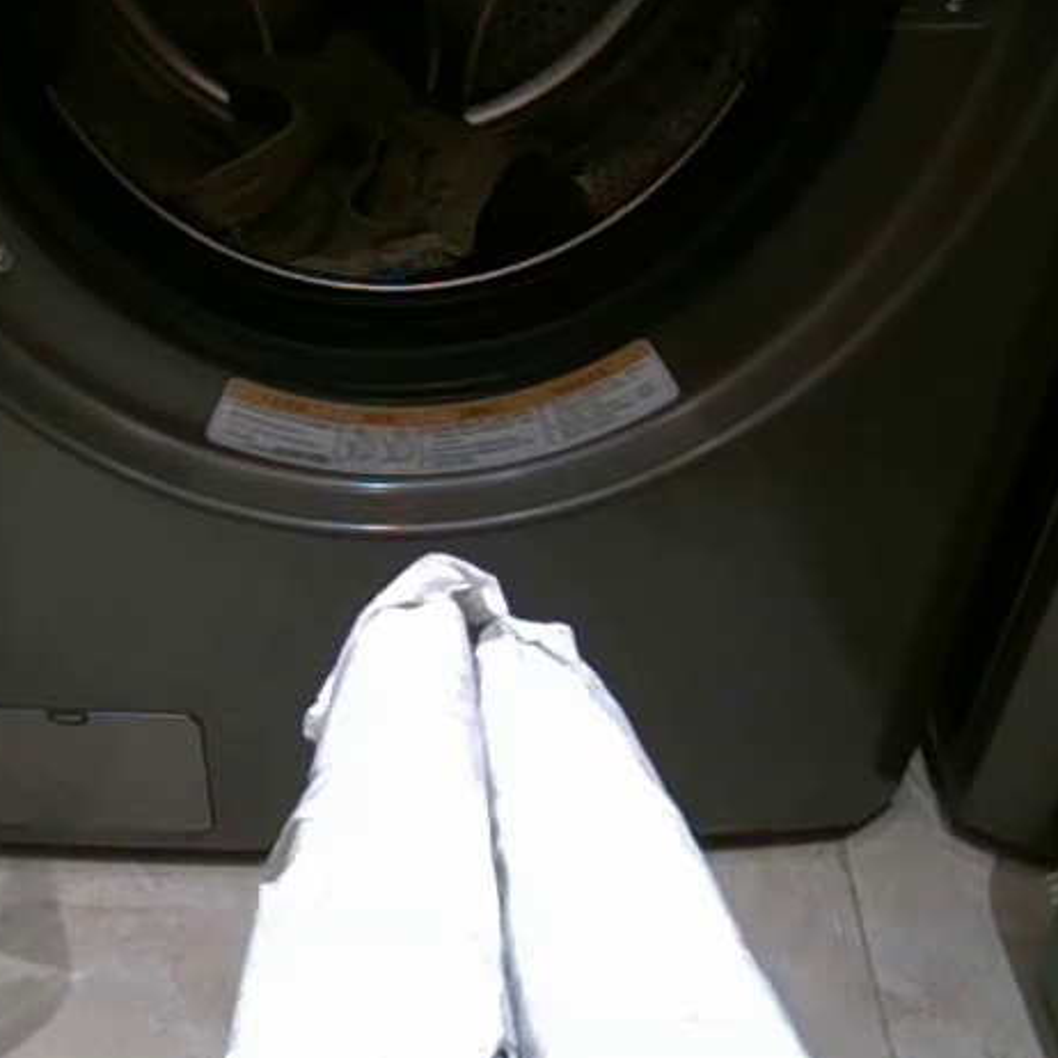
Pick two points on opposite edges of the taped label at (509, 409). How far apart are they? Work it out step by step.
True size ≈ 24.5 cm
Edges: (209, 438), (677, 394)
Size in the image = sqrt((677 - 209)^2 + (438 - 394)^2) = 470 px
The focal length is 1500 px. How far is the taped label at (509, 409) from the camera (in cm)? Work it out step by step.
Depth = focal length * true size / size in the image = 1500 * 24.5 / 470 = 78.2 cm
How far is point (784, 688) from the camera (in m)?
0.896
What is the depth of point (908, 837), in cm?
101.7
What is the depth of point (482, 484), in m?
0.795
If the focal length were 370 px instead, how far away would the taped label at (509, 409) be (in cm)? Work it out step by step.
Depth = focal length * true size / size in the image = 370 * 24.5 / 470 = 19.3 cm
